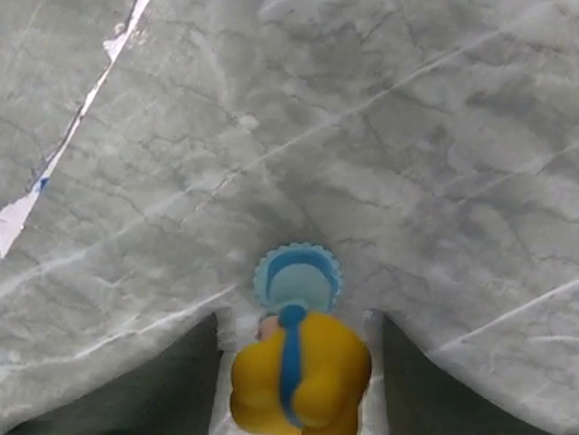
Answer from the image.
Prompt: Where along the depth axis is pixel 215,250, counting from the camera?
(A) 3.2 inches
(B) 12.4 inches
(C) 6.3 inches
Response: C

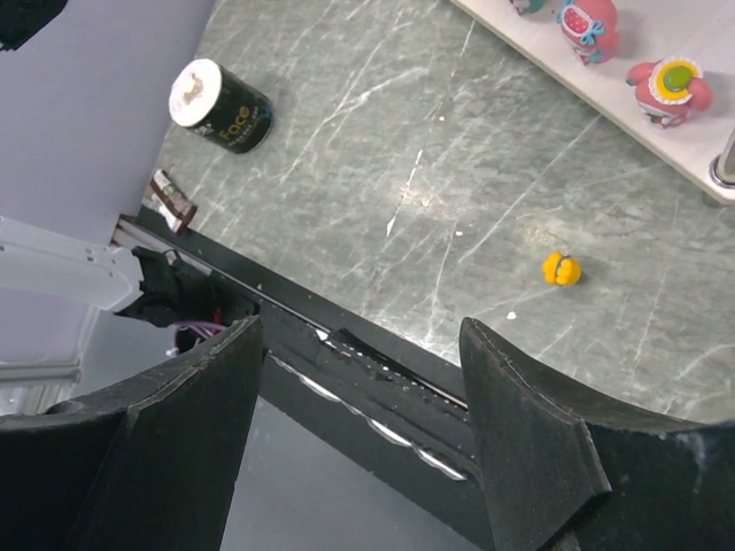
Prompt: Where along the depth axis is pixel 605,196, counting from the camera?
(A) 17.1 inches
(B) 9.9 inches
(C) 5.7 inches
Response: A

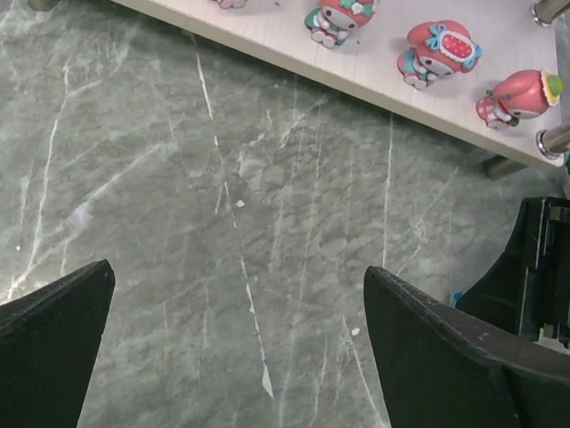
Prompt: Where along the depth axis is pixel 10,396, counting from the camera?
(A) 0.8 inches
(B) 1.6 inches
(C) 3.4 inches
Response: C

